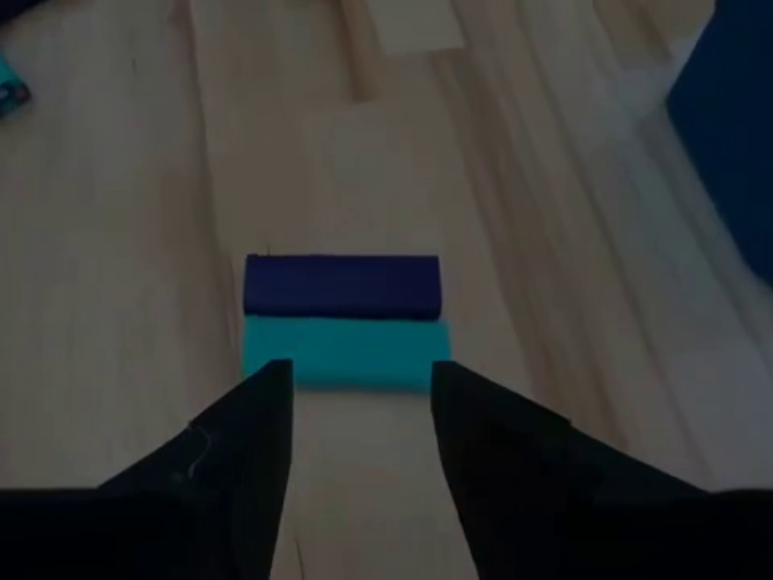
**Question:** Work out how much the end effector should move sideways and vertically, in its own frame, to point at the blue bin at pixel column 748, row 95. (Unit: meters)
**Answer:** 0.154 meters to the right / 0.056 meters up.

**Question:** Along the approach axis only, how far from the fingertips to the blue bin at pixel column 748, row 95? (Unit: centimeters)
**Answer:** 11.4 centimeters.

